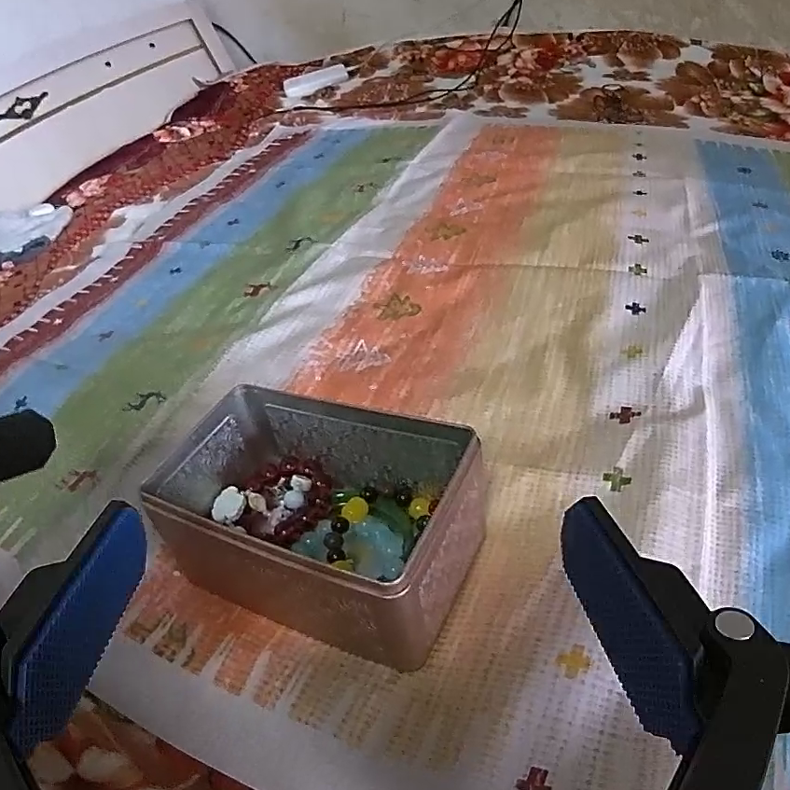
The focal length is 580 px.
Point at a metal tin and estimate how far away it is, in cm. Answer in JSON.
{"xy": [388, 622], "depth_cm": 20.3}
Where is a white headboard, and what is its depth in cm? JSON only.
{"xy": [25, 143], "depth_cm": 94.3}
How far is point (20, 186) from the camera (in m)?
0.94
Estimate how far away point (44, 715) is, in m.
0.07
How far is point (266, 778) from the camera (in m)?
0.19
